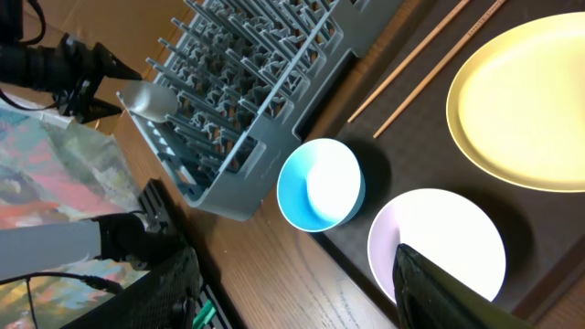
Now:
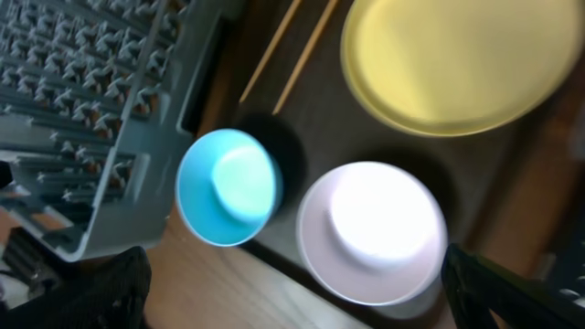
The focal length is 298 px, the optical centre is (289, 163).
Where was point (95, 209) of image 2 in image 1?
[219, 173]
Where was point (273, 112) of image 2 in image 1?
[374, 136]
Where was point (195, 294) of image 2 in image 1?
[265, 268]
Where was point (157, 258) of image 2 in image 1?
[244, 230]
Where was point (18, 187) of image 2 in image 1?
[168, 148]
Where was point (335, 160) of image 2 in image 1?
[417, 187]
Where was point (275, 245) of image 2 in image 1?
[344, 246]
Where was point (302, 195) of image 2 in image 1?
[380, 207]
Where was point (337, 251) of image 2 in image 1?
hidden
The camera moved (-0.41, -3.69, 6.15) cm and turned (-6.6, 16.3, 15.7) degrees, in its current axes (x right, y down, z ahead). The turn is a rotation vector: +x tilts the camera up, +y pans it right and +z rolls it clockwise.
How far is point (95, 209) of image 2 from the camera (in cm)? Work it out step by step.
Match in image 1: (219, 173)
Lens distortion: small
Corrected for the turn = (219, 173) rotated by (6.6, -16.3, -15.7) degrees = (123, 171)
Parallax in y = 171 - 209 = -38 px
Pixels from centre = 171 - 163 = 8 px
Depth = (focal length * move down - pixels from centre * move ahead) / parallax = (298 * (-3.69) - 8 * 6.15) / (-38) = (-1099.62 - 49.2) / (-38) = -1148.82 / (-38) = 30.2 cm
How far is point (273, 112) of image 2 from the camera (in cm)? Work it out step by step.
Match in image 1: (374, 136)
Lens distortion: small
Corrected for the turn = (374, 136) rotated by (6.6, -16.3, -15.7) degrees = (274, 92)
Parallax in y = 92 - 112 = -20 px
Pixels from centre = 92 - 163 = -71 px
Depth = (focal length * move down - pixels from centre * move ahead) / parallax = (298 * (-3.69) - (-71) * 6.15) / (-20) = (-1099.62 - (-436.65)) / (-20) = -662.97 / (-20) = 33.1 cm
